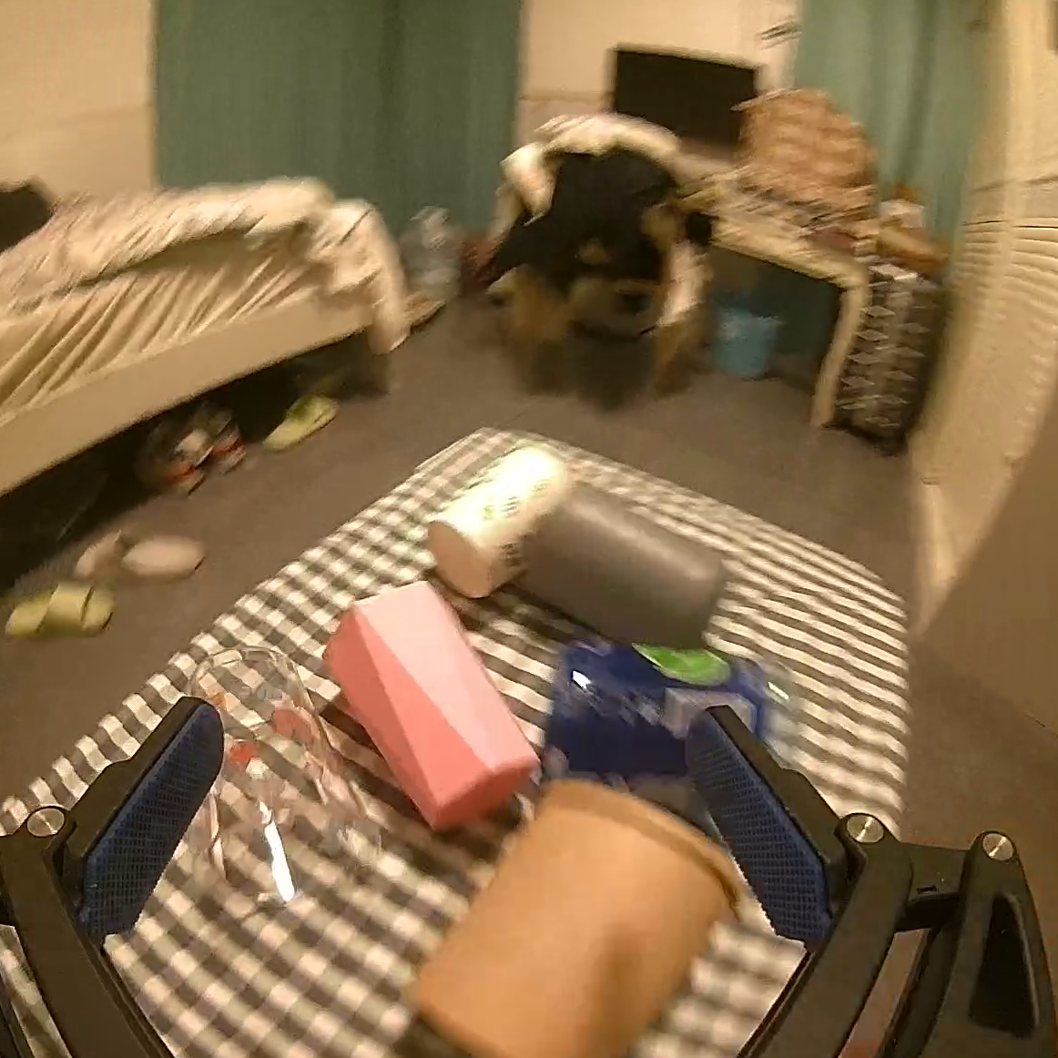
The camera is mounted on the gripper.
Operator: Am I right that the grey cylinder is wider than 100 millimetres?
[a] Yes
[b] No
Robot: [b] No
Operator: Depth reading at the grey cylinder?
[a] 278 millimetres
[b] 158 millimetres
[c] 90 millimetres
Robot: [a] 278 millimetres
Operator: camera to the brown paper cup distance pls
[a] 279 millimetres
[b] 134 millimetres
[c] 31 millimetres
[d] 64 millimetres
Robot: [b] 134 millimetres
